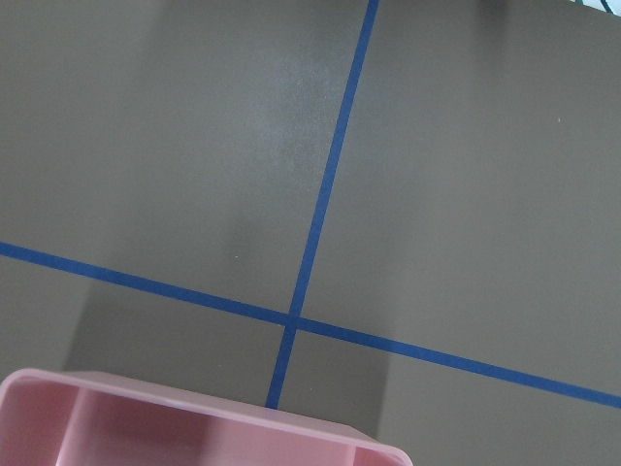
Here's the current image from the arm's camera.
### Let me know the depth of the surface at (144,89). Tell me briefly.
It's about 40.8 cm away.

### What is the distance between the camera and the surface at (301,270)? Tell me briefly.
About 39.3 cm from the camera.

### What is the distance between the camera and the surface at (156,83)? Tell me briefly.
The surface at (156,83) sits about 41.1 cm away.

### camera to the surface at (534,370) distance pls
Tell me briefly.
The depth is 40.0 cm.

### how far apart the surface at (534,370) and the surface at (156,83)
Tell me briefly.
Estimated: 42.8 cm.

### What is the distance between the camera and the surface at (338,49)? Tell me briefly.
Depth: 44.0 cm.

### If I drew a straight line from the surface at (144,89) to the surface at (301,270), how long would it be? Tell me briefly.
I'd say 21.8 cm.

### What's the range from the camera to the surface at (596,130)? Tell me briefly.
About 45.6 cm.

